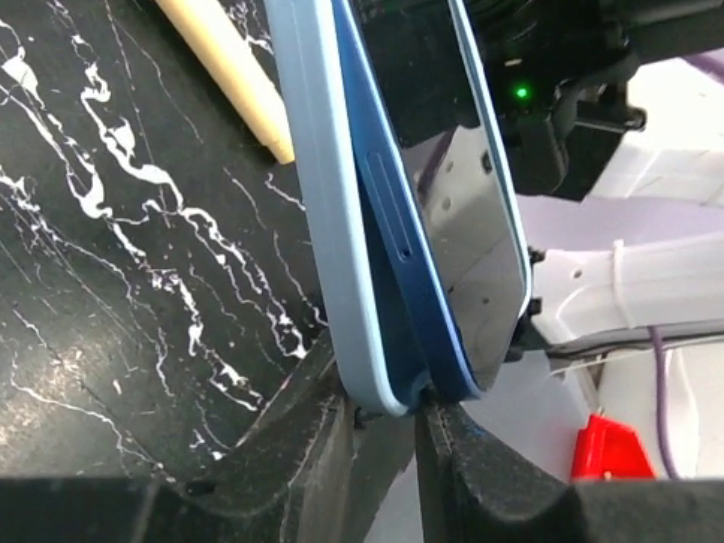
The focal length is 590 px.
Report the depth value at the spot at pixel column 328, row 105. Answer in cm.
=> The spot at pixel column 328, row 105 appears at a camera distance of 9.9cm.
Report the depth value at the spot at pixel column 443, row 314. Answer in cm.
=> The spot at pixel column 443, row 314 appears at a camera distance of 11.8cm.
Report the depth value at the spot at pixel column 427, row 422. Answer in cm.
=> The spot at pixel column 427, row 422 appears at a camera distance of 11.5cm.
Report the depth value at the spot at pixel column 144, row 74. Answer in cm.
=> The spot at pixel column 144, row 74 appears at a camera distance of 39.4cm.
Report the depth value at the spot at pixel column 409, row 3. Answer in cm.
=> The spot at pixel column 409, row 3 appears at a camera distance of 13.9cm.
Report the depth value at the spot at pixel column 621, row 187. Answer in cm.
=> The spot at pixel column 621, row 187 appears at a camera distance of 29.8cm.
